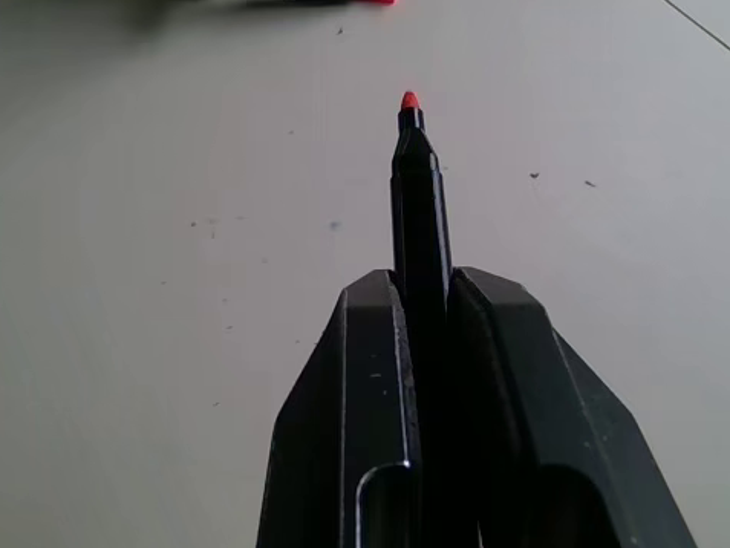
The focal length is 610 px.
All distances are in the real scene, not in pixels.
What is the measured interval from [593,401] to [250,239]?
0.585 ft

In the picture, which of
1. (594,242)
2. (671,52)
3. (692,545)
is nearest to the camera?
(692,545)

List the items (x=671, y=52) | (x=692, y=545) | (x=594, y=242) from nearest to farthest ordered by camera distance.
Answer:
(x=692, y=545) < (x=594, y=242) < (x=671, y=52)

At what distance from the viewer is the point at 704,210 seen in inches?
9.45

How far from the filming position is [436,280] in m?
0.091

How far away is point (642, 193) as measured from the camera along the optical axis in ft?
0.801

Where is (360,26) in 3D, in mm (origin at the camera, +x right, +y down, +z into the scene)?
(-2, -128, 310)

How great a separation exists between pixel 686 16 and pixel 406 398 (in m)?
0.337

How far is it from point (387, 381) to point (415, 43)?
27.1 centimetres

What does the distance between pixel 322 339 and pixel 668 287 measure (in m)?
0.184

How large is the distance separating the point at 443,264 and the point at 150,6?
295 mm

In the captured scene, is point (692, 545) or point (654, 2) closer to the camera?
point (692, 545)

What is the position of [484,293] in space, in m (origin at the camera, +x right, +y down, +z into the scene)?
(0.015, 0.002, 0.079)

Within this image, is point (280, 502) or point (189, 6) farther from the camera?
point (189, 6)

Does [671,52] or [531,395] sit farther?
[671,52]

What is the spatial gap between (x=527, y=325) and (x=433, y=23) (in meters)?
0.278

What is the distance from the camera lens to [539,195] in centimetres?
24.2

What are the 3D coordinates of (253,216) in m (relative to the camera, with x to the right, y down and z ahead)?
(-0.044, -0.023, 0.235)

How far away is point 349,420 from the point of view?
2.41 inches

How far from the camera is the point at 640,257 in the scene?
226 mm

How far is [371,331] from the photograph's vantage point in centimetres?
7.3

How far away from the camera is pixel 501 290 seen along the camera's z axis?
0.081 metres

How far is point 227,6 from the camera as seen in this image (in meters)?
0.318
